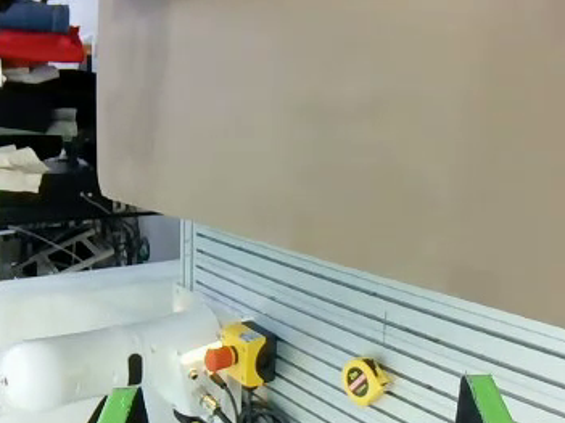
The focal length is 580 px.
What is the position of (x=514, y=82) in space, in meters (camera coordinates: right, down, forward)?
(0.168, -0.094, 0.396)

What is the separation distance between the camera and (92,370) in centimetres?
84.8

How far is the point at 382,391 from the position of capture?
2.337 feet

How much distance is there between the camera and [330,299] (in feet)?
2.567

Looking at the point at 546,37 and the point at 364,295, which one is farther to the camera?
the point at 364,295

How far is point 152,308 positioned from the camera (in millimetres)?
2209

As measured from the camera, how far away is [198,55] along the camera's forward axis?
2.415 ft

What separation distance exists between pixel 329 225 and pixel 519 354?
236mm

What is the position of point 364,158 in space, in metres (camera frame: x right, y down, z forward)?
(0.074, -0.048, 0.522)

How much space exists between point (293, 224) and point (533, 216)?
0.275 metres

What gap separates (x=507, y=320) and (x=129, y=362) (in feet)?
1.945

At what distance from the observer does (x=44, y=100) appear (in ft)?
5.926

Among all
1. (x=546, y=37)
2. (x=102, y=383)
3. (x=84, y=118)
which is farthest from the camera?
(x=84, y=118)

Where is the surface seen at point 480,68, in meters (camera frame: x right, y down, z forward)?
(0.149, -0.109, 0.417)

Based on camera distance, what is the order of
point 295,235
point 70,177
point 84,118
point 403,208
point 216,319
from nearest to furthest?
point 403,208 → point 295,235 → point 216,319 → point 84,118 → point 70,177

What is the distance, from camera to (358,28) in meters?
0.515

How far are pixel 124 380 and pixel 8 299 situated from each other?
118.4 centimetres

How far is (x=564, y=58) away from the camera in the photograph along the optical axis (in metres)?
0.362

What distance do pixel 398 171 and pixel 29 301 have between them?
1.754m

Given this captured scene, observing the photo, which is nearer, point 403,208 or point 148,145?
point 403,208

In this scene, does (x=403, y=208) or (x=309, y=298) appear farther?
(x=309, y=298)

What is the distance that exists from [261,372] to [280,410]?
0.243 ft

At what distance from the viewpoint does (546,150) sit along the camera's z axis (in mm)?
381
